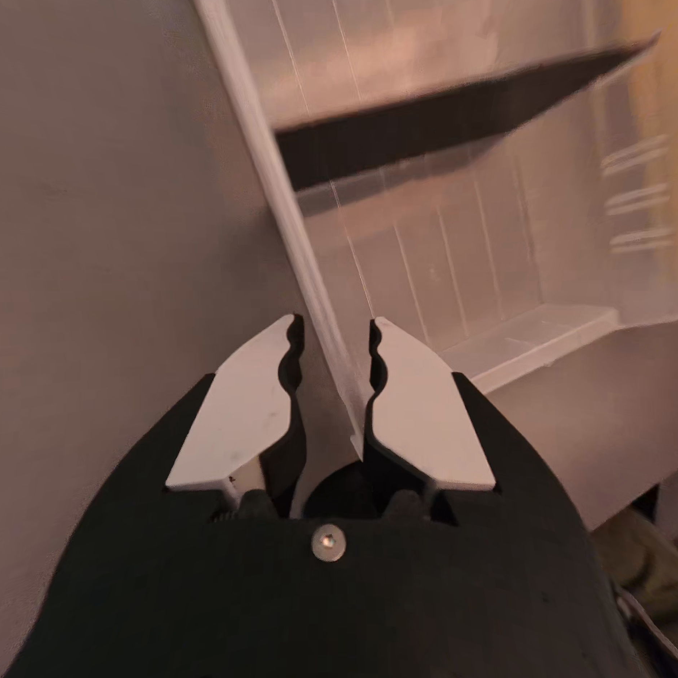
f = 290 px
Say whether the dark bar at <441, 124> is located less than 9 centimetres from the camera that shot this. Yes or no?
no
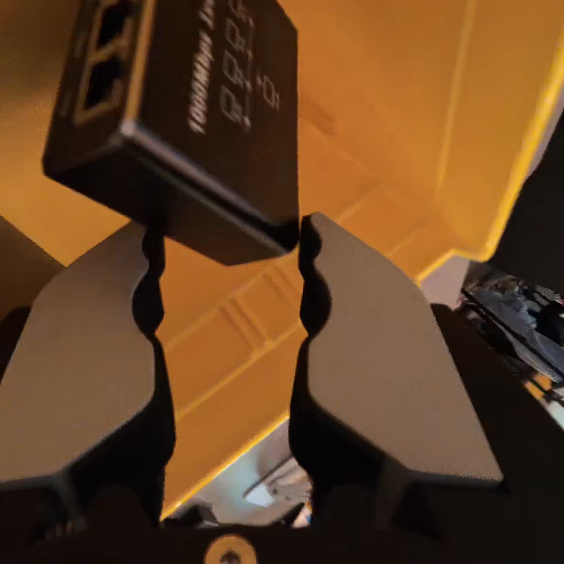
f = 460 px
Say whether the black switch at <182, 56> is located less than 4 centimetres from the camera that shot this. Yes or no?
no
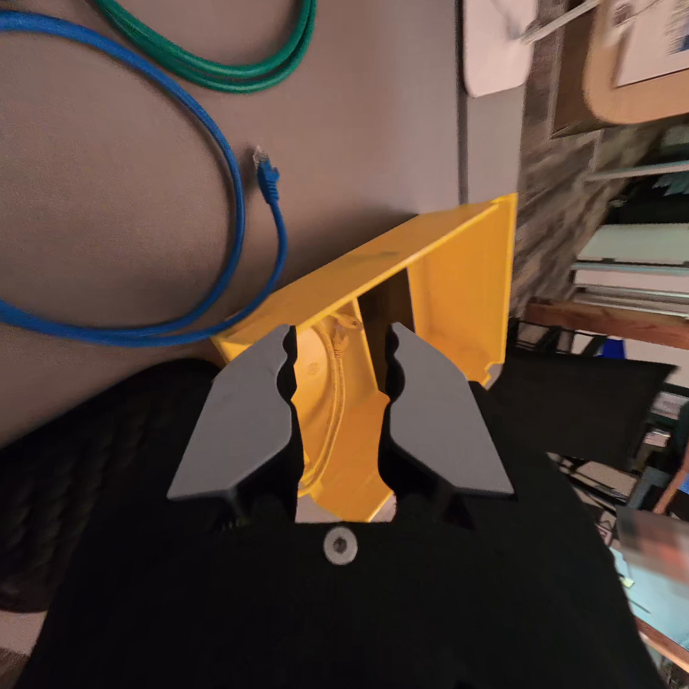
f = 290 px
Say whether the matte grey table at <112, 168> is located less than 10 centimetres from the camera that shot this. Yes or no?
no
